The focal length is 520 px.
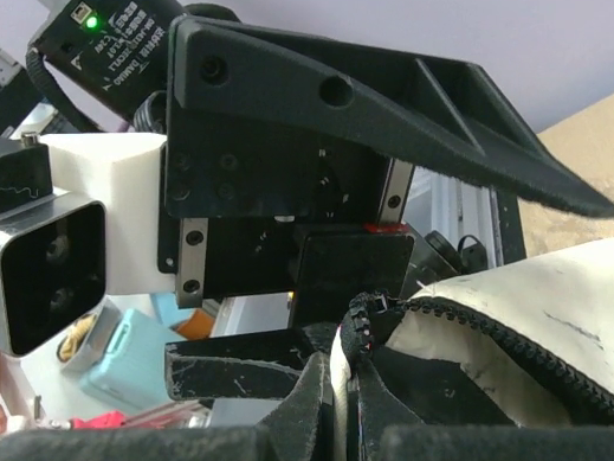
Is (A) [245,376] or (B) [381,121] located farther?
(A) [245,376]

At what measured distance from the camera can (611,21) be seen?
0.59m

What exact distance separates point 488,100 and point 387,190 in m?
0.06

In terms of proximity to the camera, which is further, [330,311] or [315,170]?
[330,311]

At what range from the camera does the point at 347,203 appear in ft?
0.67

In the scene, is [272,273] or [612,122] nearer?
[272,273]

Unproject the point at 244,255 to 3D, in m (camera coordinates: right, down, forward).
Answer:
(-0.024, 0.010, 0.202)

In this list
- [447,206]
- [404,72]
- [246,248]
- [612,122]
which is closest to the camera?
[404,72]

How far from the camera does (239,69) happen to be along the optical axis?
0.14m

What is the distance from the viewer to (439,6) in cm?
61.9

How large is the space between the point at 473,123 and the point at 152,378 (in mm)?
2699

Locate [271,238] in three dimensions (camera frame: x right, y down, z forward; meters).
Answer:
(-0.013, 0.003, 0.203)

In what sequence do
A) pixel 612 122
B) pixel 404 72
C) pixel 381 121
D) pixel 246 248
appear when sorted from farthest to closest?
pixel 612 122, pixel 246 248, pixel 404 72, pixel 381 121

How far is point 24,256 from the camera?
0.500 feet

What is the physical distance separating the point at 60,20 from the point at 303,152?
11.0 centimetres

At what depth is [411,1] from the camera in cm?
62.2

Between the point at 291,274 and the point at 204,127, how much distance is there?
73mm

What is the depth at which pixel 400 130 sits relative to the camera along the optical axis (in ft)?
0.47

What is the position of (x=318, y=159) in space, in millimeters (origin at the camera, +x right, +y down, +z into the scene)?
(5, -25, 187)

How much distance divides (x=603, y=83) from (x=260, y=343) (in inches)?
25.12

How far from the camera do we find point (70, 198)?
17.2 centimetres

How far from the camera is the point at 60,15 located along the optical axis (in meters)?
0.21

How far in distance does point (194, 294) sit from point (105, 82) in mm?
96
